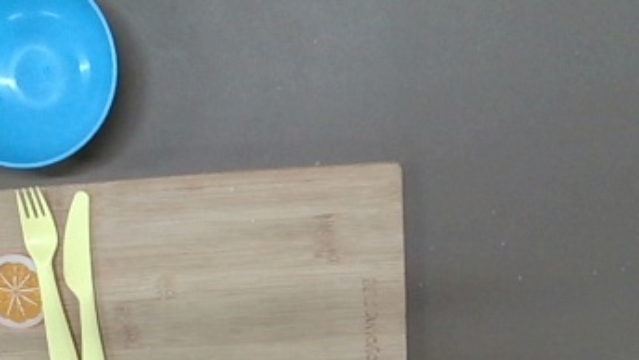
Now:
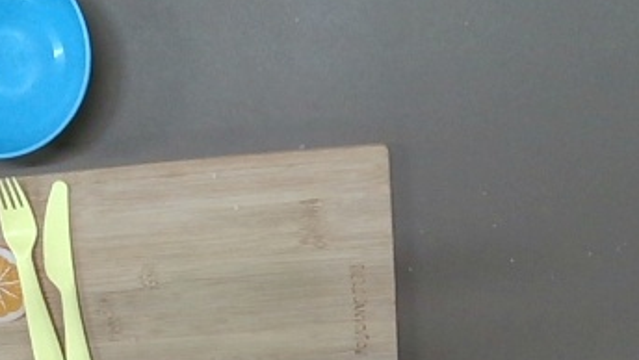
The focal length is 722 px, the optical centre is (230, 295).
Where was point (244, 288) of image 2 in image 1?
[258, 299]
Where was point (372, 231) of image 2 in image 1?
[384, 246]
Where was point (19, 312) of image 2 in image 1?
[37, 319]
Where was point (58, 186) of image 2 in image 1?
[80, 196]
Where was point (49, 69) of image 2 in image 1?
[75, 83]
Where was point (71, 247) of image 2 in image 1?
[91, 256]
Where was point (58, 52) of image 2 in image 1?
[84, 67]
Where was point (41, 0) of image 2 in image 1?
[70, 17]
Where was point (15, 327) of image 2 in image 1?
[33, 333]
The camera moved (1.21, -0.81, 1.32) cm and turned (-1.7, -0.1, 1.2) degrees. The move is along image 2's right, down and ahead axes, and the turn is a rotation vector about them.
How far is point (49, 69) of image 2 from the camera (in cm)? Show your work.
Same point in image 1: (75, 83)
Lens distortion: small
Without the rotation = (75, 83) rotated by (1.7, 0.1, -1.2) degrees = (70, 63)
Disparity in x = 70 - 49 = 21 px
Pixels from centre = 70 - 230 = -160 px
Depth = (focal length · move right - pixels from centre · move ahead) / disparity = (722 · 1.21 - (-160) · 1.32) / 21 = (873.62 - (-211.2)) / 21 = 1084.82 / 21 = 51.7 cm
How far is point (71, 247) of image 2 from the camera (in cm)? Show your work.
Same point in image 1: (91, 256)
Lens distortion: small
Without the rotation = (91, 256) rotated by (1.7, 0.1, -1.2) degrees = (91, 237)
Disparity in x = 91 - 71 = 20 px
Pixels from centre = 91 - 230 = -139 px
Depth = (focal length · move right - pixels from centre · move ahead) / disparity = (722 · 1.21 - (-139) · 1.32) / 20 = (873.62 - (-183.48)) / 20 = 1057.1 / 20 = 52.9 cm
